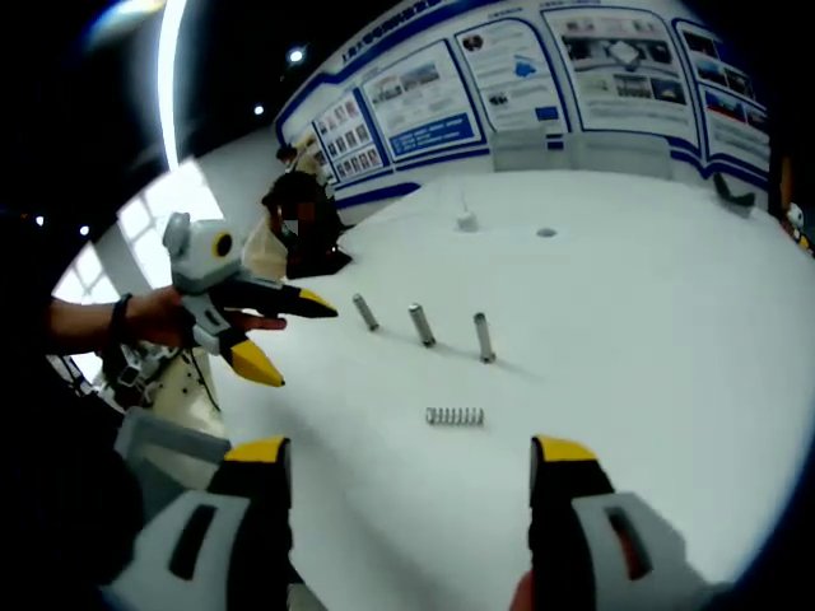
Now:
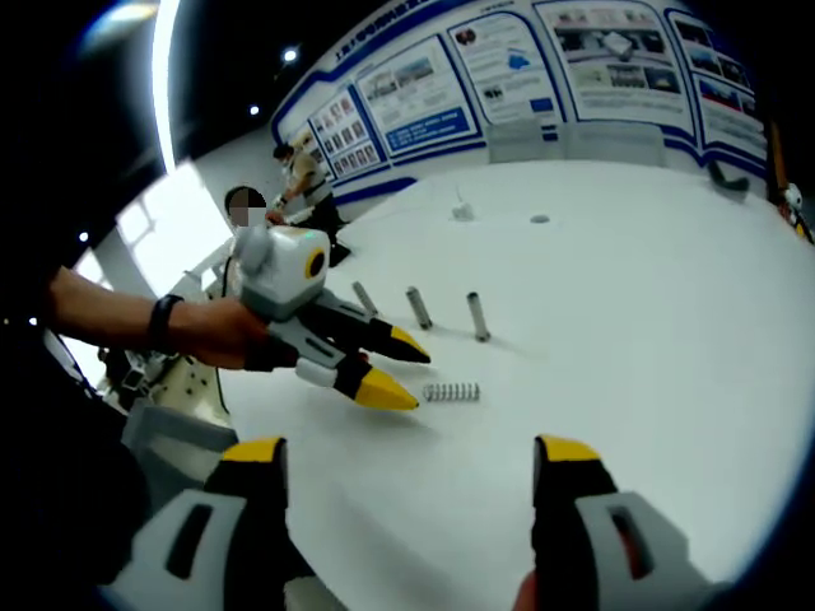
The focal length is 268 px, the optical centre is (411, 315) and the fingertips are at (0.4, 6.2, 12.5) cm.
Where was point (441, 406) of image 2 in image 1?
[443, 430]
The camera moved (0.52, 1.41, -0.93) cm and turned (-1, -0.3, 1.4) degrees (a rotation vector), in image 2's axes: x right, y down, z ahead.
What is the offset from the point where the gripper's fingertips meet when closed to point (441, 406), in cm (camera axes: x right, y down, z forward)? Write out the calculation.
Match in image 1: (443, 430)
Lens distortion: too large to triangulate
Depth ~ 23.5 cm
Right of the camera ~ 2.7 cm
Down from the camera ~ 8.4 cm
Offset = (right, down, depth) - fingertips = (2.7, 8.4, 23.5) - (0.4, 6.2, 12.5) = (2.3, 2.2, 11.0) cm
Would the fingertips close on that exact spot? no
